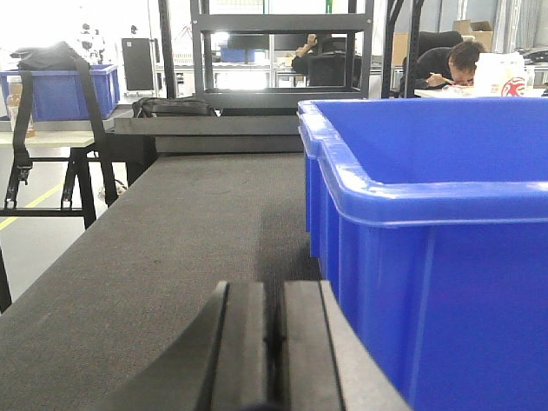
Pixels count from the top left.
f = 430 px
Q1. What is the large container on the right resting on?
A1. The dark flat surface

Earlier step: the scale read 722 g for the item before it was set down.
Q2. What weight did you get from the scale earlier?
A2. 722 g

Q3. Looking at this photo, is the black bag @ (171, 107) farther from the camera than the point @ (171, 240)? Answer yes or no.
A3. yes

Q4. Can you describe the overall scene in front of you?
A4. A dark, flat surface stretches ahead of you, with a large, open-topped blue bin on its right side and your gripper's fingers at the bottom of the view. Behind it is a black frame, and off to the left a smaller blue bin with dark fabric and straps over it sits on a small table. The background looks like a workspace, with desks and a dark-haired person leaning forward on the right.

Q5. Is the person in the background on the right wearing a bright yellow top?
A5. No, the person in the background on the right is wearing a dark top.

